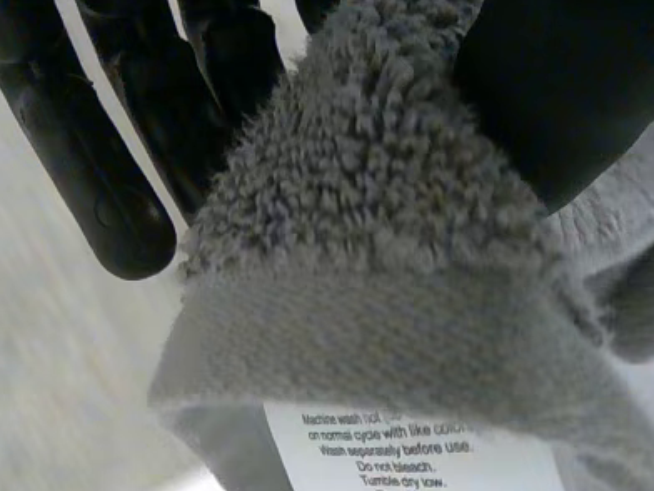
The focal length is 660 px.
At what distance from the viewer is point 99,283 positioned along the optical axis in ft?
2.01

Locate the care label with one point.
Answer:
(432,478)

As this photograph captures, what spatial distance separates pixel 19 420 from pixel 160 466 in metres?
0.14

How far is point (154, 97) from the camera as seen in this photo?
135mm

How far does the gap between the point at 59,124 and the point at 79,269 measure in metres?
0.52

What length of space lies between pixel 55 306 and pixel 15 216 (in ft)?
0.29

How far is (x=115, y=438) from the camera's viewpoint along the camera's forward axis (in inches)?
24.09

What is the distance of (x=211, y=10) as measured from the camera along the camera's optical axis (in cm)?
14.5

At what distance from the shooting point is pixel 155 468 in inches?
24.74

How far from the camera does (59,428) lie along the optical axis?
589mm

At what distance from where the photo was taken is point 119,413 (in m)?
0.61

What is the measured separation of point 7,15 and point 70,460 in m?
0.56

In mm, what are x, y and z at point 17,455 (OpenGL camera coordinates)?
(-278, -188, -572)

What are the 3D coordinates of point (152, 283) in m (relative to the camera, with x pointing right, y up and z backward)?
(-0.171, -0.037, -0.636)

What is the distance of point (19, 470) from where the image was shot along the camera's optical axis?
0.57m
